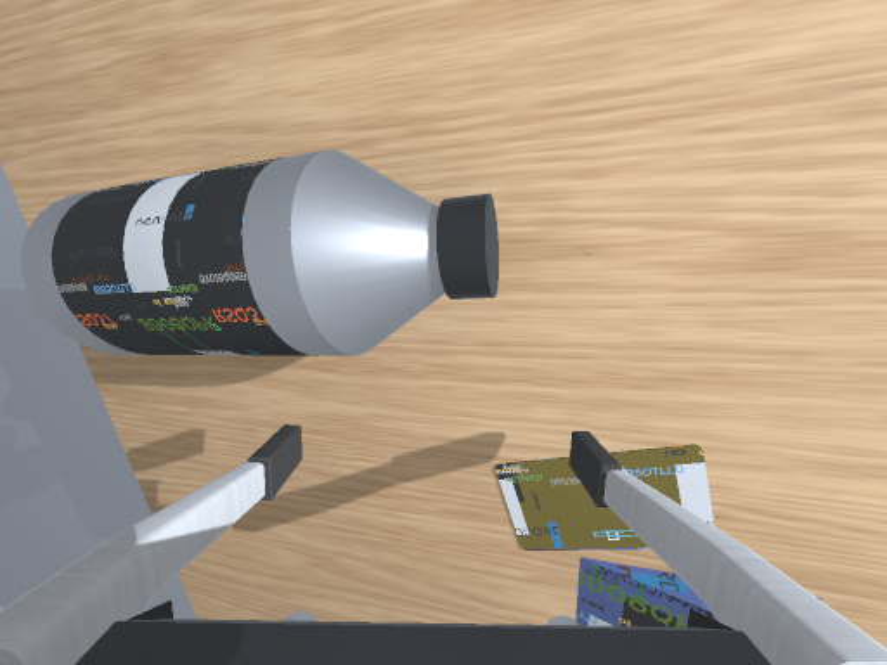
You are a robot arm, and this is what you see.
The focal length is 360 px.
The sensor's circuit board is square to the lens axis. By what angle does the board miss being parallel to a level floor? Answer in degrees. 25
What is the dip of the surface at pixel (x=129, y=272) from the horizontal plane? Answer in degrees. 7
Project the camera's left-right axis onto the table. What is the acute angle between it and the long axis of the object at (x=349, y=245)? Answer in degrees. 6
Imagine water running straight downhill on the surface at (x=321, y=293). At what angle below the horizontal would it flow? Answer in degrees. 35
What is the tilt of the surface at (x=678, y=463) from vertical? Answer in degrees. 90
